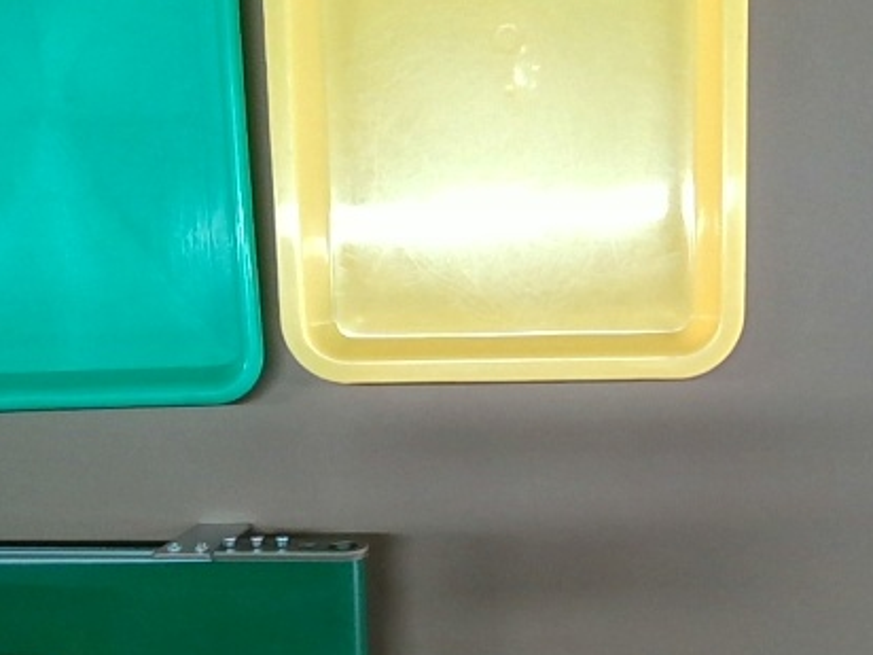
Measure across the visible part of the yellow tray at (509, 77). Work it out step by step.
True span ≈ 26.4 cm
Opposite edges: (272, 139), (742, 139)
Span in pixels = 742 - 272 = 470 px
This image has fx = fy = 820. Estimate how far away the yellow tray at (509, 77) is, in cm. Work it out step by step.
Distance from the camera = focal length · true span / span in pixels = 820 · 26.4 / 470 = 46.1 cm
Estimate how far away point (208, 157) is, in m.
0.480
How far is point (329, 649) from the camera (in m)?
0.452
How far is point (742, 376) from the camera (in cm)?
49.6
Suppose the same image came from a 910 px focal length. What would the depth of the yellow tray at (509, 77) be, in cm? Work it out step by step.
Distance from the camera = focal length · true span / span in pixels = 910 · 26.4 / 470 = 51.1 cm
